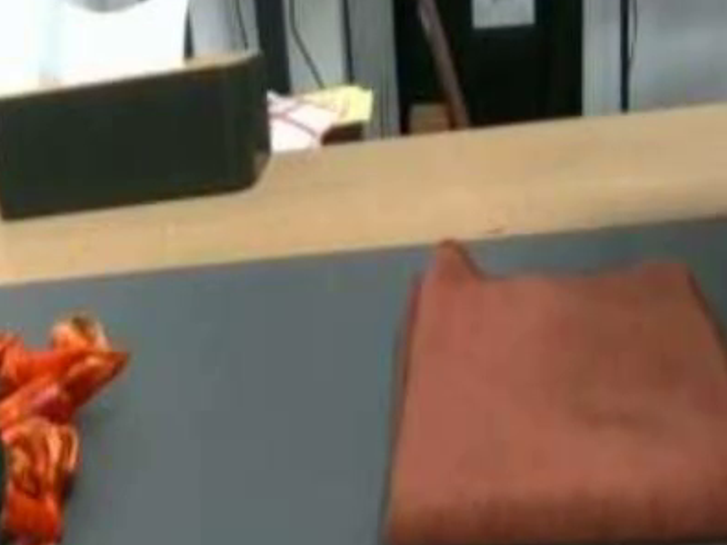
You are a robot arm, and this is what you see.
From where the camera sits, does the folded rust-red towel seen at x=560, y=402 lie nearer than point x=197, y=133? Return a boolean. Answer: true
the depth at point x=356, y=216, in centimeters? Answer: Roughly 66.2 cm.
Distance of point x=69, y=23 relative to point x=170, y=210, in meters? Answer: ~0.190 m
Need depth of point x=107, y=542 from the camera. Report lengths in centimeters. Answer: Point x=107, y=542 sits about 35.5 cm away.
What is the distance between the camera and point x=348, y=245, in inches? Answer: Close to 24.1 in.
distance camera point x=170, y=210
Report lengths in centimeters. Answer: It's roughly 73.7 cm from the lens.
